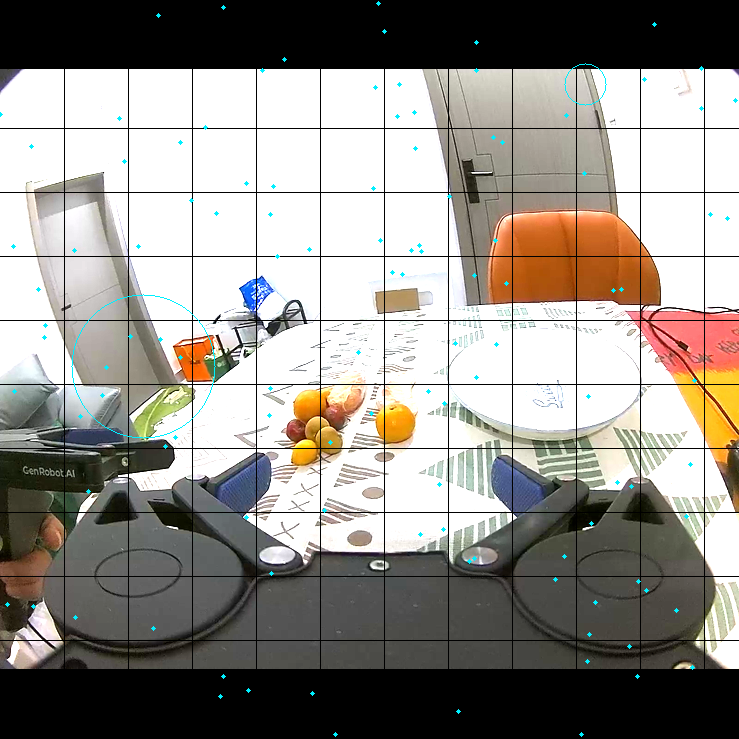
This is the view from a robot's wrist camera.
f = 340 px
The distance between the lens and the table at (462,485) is 26.2 centimetres.
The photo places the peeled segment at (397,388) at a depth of 39.3 centimetres.
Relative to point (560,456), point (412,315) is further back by 38.3 centimetres.
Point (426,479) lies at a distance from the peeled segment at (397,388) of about 13.8 centimetres.
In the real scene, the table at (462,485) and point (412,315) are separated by 43.2 centimetres, point to point.
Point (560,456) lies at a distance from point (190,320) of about 275.3 centimetres.
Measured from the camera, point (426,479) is 27.7 centimetres away.
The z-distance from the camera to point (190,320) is 241.4 centimetres.
